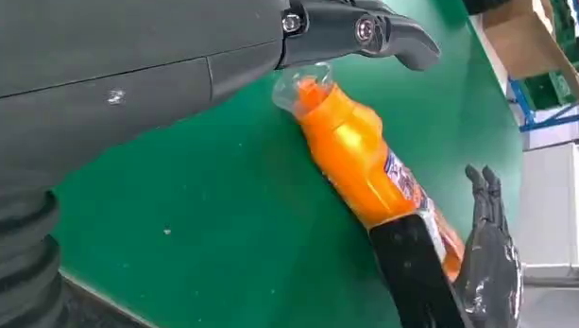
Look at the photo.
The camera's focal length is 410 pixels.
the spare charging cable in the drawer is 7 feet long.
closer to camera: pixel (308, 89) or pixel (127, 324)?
pixel (127, 324)

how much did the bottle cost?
can't tell from the photo

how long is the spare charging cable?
the spare charging cable is 7 feet long.

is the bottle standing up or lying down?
lying down

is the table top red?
no, it's green

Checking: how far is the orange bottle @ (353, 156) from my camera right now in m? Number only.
0.355

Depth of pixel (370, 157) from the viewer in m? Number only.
0.356

